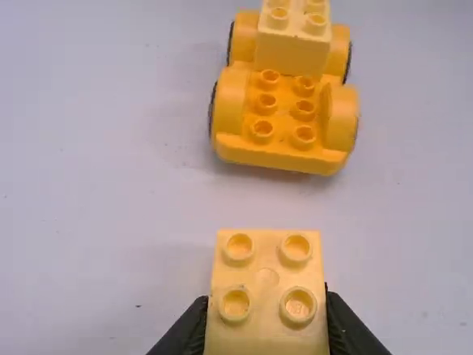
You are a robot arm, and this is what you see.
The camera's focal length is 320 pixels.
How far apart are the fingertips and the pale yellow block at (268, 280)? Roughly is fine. around 1 cm
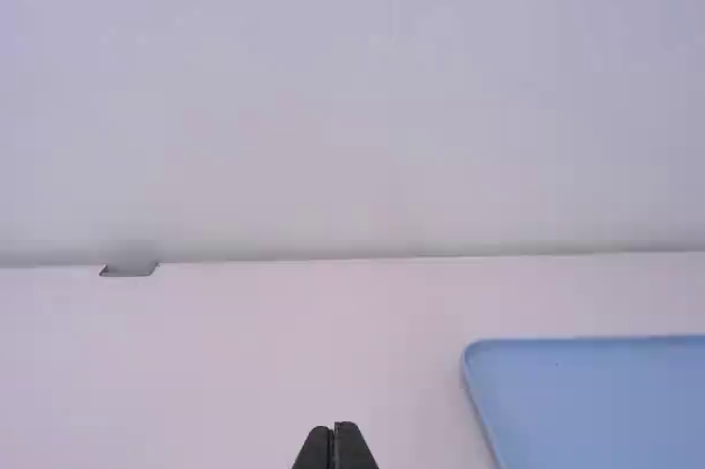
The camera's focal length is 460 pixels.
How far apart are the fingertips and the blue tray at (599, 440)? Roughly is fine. around 31 cm
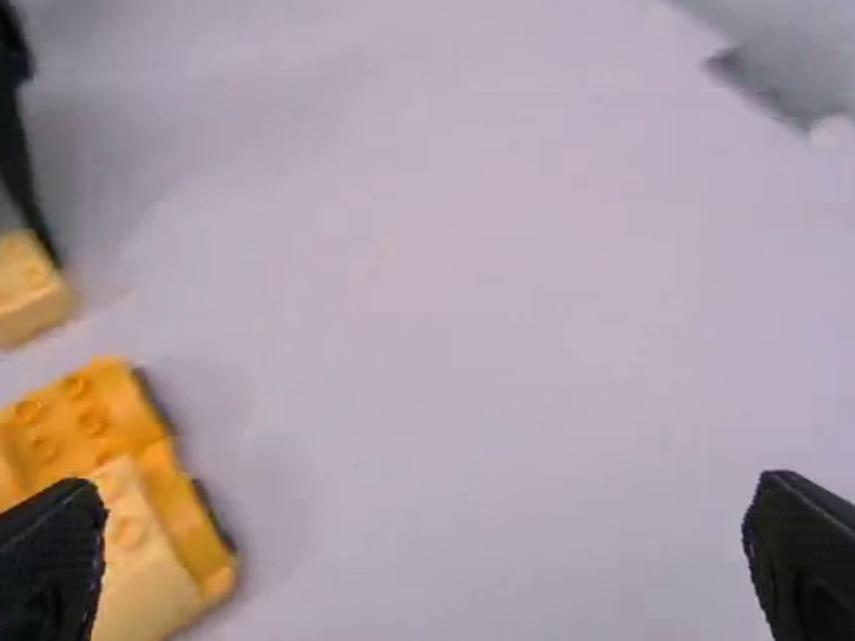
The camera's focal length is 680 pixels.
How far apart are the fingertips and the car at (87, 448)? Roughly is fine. around 16 cm
